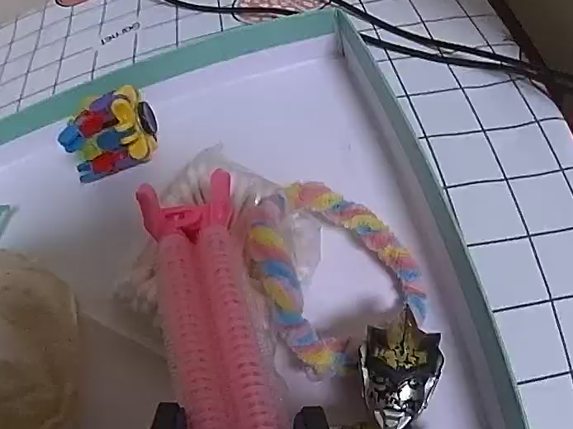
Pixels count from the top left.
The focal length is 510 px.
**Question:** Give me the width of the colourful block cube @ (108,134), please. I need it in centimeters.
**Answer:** About 4.5 centimeters, judging by the image.

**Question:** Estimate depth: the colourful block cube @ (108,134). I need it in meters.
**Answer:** Estimated at 0.227 meters.

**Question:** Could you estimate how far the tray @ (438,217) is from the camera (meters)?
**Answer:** Close to 0.182 meters.

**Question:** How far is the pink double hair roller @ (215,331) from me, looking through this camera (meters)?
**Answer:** It's 0.130 meters away.

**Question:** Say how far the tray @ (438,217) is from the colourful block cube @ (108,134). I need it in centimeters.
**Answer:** Best guess: 15.0 centimeters.

